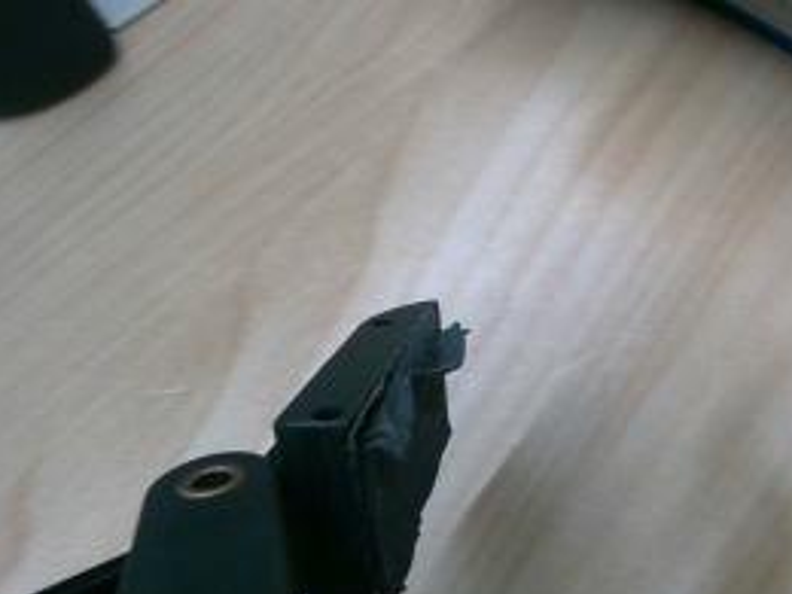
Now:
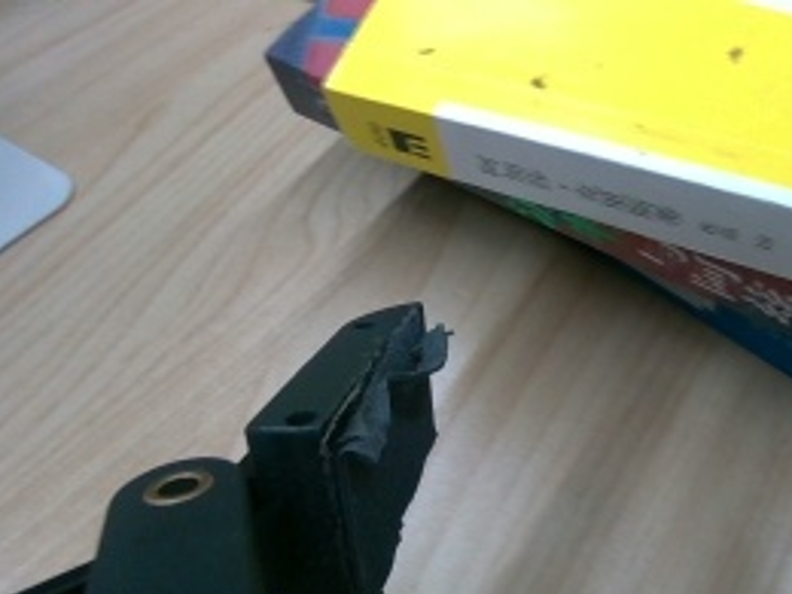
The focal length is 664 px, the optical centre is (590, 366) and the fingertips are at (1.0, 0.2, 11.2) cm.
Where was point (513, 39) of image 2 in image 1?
out of view
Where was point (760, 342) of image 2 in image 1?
out of view
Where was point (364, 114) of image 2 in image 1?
out of view
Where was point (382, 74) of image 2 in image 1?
out of view
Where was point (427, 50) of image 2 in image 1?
out of view
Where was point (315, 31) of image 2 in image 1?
out of view
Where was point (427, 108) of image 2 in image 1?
out of view
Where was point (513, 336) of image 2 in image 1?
[643, 94]
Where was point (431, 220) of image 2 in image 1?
out of view
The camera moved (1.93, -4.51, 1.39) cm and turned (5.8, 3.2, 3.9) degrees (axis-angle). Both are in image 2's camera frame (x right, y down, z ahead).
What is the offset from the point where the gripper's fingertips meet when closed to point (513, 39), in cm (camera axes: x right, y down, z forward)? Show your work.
Same point in image 1: out of view, so can't triangulate
Estimated depth: about 12.3 cm
Right of the camera = (x - centre x) * depth / focal length = (513 - 590) * 12.3 / 664 = -1.4 cm
Down from the camera = (y - centre y) * depth / focal length = (39 - 366) * 12.3 / 664 = -6.1 cm
From the fingertips = (right, down, depth) - fingertips = (-1.4, -6.1, 12.3) - (1.0, 0.2, 11.2) = (-2.4, -6.3, 1.1) cm
If I closed now, would that point be between the fingertips? no
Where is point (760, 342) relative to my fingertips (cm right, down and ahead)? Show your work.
Same point in image 1: out of view, so can't triangulate
Estimated depth: about 14.1 cm
Right of the camera = (x - centre x) * depth / focal length = (760 - 590) * 14.1 / 664 = 3.6 cm
Down from the camera = (y - centre y) * depth / focal length = (342 - 366) * 14.1 / 664 = -0.5 cm
From the fingertips = (right, down, depth) - fingertips = (3.6, -0.5, 14.1) - (1.0, 0.2, 11.2) = (2.6, -0.7, 2.9) cm
If I closed now, would that point be between the fingertips? no
